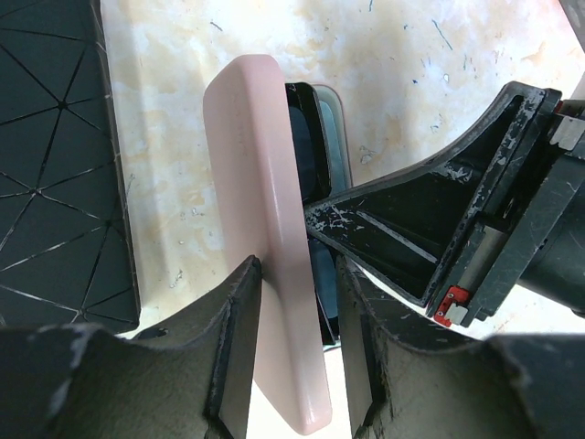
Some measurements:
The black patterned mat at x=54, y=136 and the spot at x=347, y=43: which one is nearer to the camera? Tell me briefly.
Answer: The black patterned mat at x=54, y=136.
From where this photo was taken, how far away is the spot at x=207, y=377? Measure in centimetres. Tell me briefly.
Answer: Close to 6.5 cm.
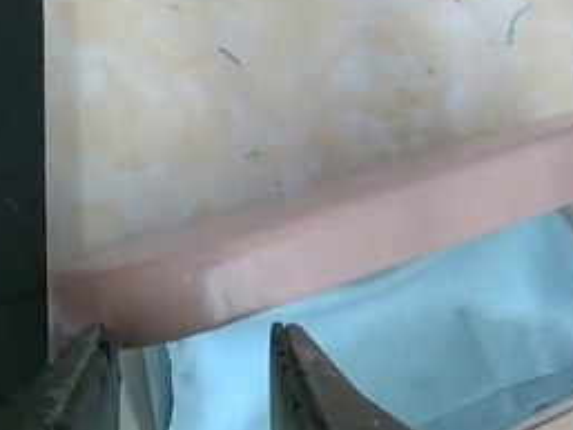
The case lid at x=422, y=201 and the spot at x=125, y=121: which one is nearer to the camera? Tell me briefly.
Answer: The case lid at x=422, y=201.
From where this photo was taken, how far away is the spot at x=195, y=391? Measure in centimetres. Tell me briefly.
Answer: Close to 22.3 cm.
